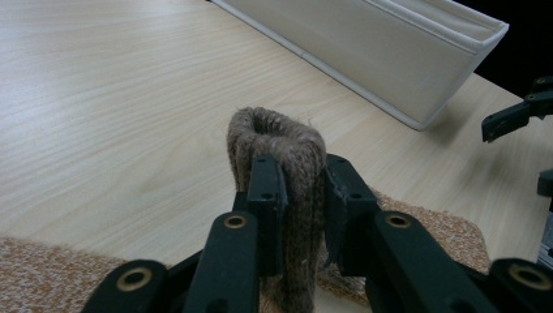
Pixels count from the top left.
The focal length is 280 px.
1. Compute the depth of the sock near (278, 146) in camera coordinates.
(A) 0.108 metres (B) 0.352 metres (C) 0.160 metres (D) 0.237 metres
(A) 0.108 metres
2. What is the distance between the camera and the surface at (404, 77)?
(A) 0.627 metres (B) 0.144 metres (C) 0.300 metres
(C) 0.300 metres
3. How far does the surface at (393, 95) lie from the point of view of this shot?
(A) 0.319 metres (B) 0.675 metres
(A) 0.319 metres
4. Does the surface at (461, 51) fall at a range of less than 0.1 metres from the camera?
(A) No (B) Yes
(A) No
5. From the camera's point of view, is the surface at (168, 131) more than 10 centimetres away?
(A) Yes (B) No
(A) Yes
